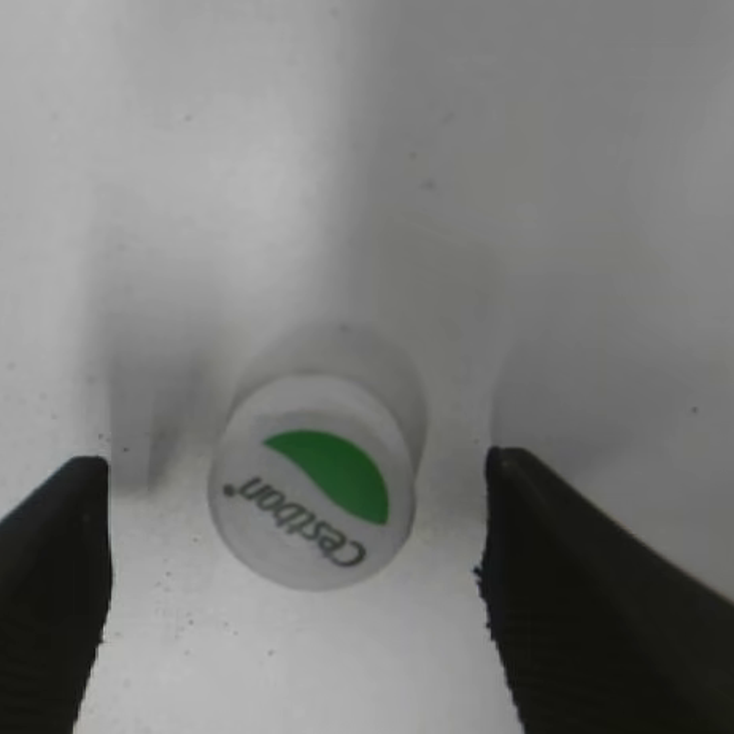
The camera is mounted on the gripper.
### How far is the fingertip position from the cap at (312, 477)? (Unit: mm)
15 millimetres

